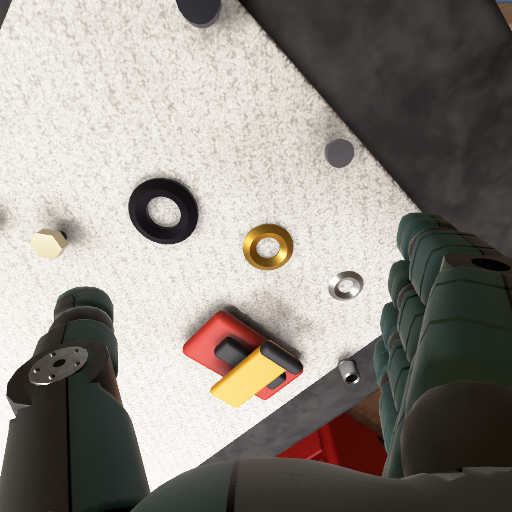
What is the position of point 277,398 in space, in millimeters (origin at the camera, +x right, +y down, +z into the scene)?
(40, 263, 524)

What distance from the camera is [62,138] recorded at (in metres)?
0.315

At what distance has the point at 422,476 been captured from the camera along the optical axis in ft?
0.124

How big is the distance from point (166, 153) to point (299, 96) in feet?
0.523

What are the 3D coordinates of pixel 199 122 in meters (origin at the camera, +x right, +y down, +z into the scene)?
(-0.062, -0.146, 0.312)

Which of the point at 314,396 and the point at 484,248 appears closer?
the point at 484,248

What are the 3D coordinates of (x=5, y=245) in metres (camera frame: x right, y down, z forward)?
(-0.327, -0.014, 0.371)

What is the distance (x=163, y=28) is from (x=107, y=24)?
5.3 centimetres

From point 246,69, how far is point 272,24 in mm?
50

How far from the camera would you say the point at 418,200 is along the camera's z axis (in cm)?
37.4

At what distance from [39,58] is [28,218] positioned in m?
0.180

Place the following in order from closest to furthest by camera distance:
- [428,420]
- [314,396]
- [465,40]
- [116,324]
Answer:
[428,420], [465,40], [116,324], [314,396]

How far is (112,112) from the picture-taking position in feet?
1.000

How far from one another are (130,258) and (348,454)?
157.3 centimetres

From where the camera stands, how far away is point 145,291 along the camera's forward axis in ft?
1.344

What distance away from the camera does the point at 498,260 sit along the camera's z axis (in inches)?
3.61

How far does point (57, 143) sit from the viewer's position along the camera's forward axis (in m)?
0.317

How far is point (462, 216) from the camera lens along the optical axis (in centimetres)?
38.6

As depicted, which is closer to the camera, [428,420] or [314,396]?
[428,420]

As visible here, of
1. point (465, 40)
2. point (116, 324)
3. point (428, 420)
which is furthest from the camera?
point (116, 324)

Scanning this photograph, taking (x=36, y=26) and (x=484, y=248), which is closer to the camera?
(x=484, y=248)

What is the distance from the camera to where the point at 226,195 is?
34.9 cm

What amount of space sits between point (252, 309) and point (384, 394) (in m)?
0.287
